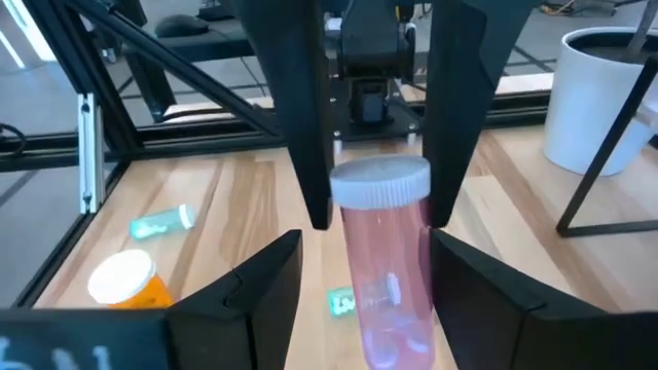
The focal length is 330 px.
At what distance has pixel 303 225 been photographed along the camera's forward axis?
1.222 feet

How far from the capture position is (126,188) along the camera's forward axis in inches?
17.55

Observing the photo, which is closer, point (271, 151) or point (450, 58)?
point (450, 58)

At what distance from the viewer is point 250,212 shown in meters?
0.395

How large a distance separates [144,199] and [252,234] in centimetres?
16.8

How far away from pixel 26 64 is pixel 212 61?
12.696 feet

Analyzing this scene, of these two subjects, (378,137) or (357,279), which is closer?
(357,279)

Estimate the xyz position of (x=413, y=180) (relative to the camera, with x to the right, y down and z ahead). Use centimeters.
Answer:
(1.9, -0.2, 7.9)

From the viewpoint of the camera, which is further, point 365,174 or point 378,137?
point 378,137

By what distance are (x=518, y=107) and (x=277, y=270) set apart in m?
0.566

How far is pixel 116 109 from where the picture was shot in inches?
17.59

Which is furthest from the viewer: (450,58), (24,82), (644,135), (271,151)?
(24,82)

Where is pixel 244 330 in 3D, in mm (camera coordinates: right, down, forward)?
(-15, 24, 55)

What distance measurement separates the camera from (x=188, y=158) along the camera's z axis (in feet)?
1.617

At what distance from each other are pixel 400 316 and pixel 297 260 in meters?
0.033

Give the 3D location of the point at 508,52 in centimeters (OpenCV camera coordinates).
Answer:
(3.9, -3.0, 7.2)

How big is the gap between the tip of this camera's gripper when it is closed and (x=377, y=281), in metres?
0.020

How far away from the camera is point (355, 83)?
0.447 meters

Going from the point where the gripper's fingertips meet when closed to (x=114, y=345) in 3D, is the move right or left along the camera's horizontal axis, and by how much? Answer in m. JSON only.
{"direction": "left", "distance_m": 0.034}

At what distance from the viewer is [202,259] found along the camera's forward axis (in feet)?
1.131

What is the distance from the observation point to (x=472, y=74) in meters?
0.076

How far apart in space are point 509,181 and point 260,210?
1.001 feet

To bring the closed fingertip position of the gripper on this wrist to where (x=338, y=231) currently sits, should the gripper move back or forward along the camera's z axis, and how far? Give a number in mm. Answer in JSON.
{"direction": "forward", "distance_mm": 254}

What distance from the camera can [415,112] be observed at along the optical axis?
51.8 cm

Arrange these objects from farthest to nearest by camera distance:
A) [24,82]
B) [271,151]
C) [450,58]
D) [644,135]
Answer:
[24,82]
[271,151]
[644,135]
[450,58]

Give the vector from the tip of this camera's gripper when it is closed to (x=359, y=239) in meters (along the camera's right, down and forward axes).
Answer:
(-0.004, -0.005, -0.022)

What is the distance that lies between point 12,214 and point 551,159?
2.286 ft
